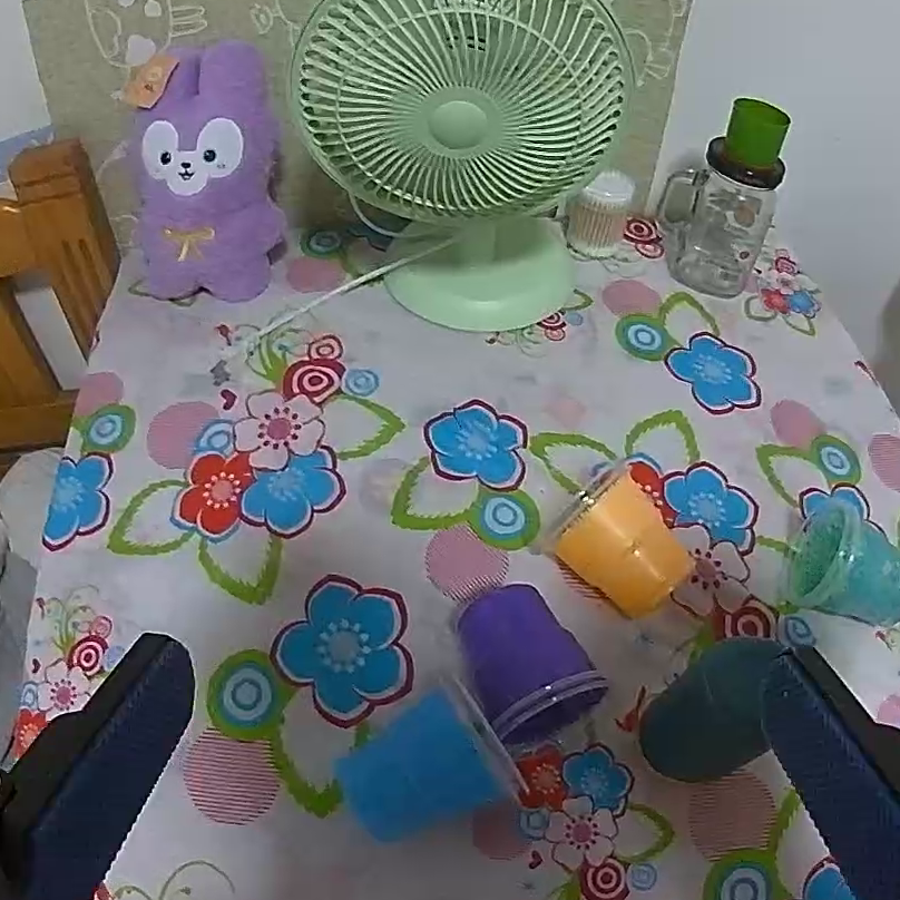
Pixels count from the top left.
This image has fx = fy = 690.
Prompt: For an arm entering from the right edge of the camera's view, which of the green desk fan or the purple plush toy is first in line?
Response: the green desk fan

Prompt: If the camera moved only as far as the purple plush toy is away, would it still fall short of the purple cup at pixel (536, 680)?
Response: no

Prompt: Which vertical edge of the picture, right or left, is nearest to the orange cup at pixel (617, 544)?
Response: right

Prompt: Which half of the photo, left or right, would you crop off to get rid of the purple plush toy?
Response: left

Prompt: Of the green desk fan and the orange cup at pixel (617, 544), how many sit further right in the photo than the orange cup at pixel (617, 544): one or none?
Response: none

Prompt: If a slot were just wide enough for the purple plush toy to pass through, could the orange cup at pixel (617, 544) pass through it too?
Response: yes

